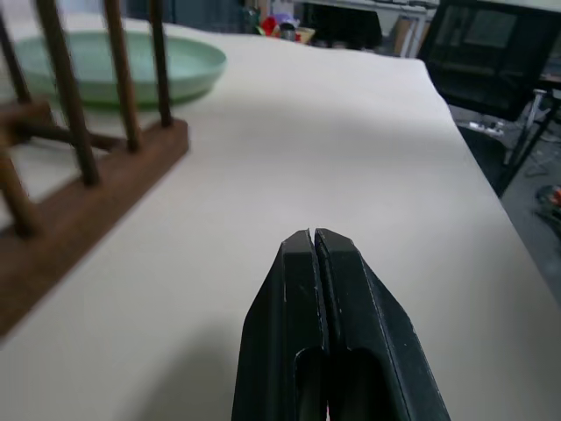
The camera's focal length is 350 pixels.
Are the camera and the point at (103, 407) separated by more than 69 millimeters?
Yep.
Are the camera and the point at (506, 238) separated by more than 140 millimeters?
Yep.
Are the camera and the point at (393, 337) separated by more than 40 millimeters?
Yep.
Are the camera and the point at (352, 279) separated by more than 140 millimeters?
Nope.
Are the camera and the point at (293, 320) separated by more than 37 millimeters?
Yep.
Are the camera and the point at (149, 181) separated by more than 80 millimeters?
Yep.
